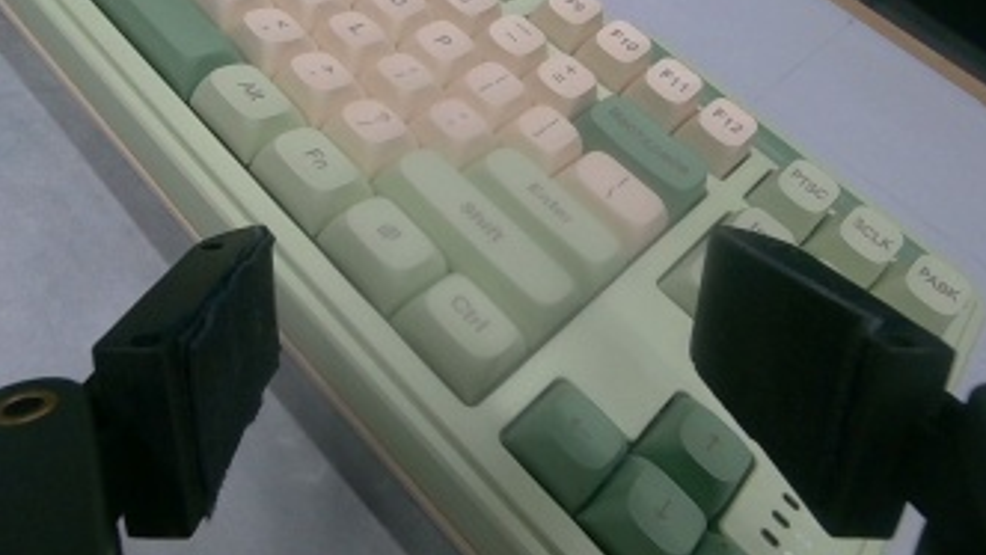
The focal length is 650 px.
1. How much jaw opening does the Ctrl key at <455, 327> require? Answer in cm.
Roughly 2.1 cm.
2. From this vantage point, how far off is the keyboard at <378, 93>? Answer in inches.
Roughly 6.2 in.
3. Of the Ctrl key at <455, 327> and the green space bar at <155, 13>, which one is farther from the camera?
The green space bar.
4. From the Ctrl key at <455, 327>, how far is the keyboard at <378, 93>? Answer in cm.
Roughly 6.7 cm.
